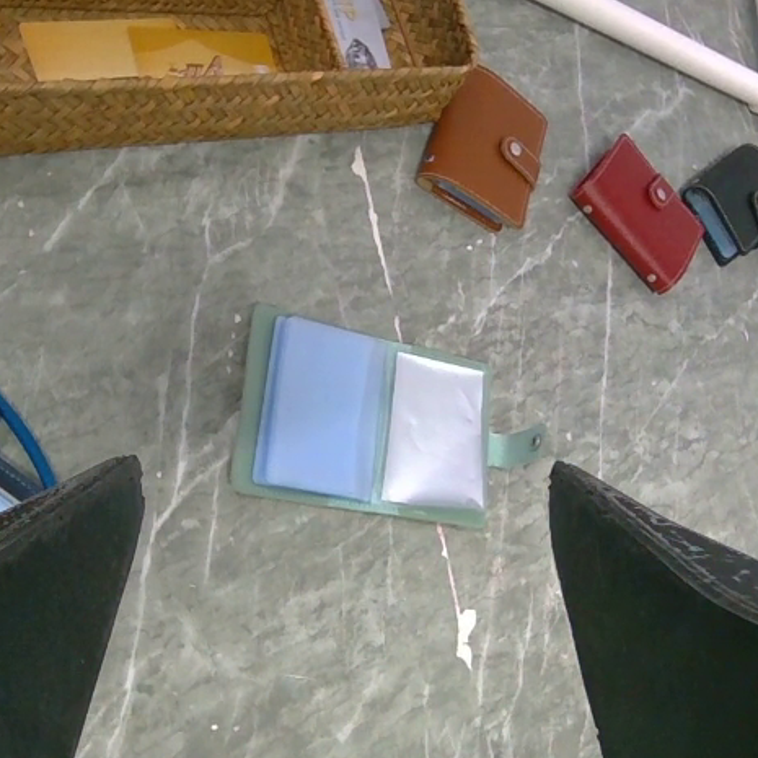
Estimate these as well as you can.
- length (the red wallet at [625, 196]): 4.2 in
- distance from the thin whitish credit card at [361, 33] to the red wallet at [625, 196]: 8.9 in
